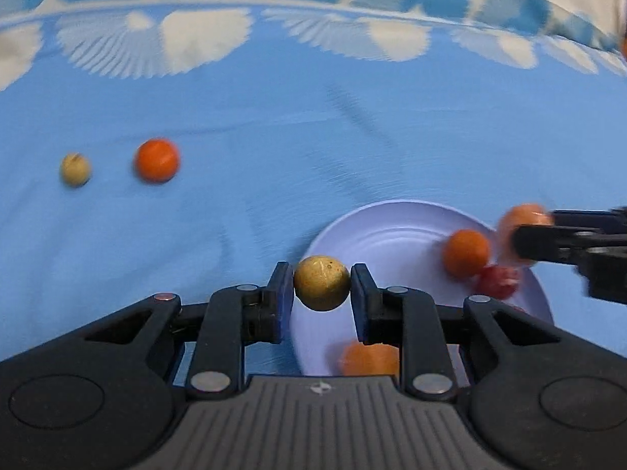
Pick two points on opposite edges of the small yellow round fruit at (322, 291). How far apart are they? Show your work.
True size ≈ 2.2 cm
Endpoints: (322, 255), (322, 311)
Size in pixels = 311 - 255 = 56 px
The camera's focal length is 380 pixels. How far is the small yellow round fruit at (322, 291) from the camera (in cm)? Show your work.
Distance = focal length · true size / size in pixels = 380 · 2.2 / 56 = 14.9 cm
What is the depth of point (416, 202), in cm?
29.1
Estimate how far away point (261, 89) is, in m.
0.400
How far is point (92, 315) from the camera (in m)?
0.201
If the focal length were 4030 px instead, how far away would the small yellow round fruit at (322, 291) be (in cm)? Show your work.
Distance = focal length · true size / size in pixels = 4030 · 2.2 / 56 = 158.3 cm
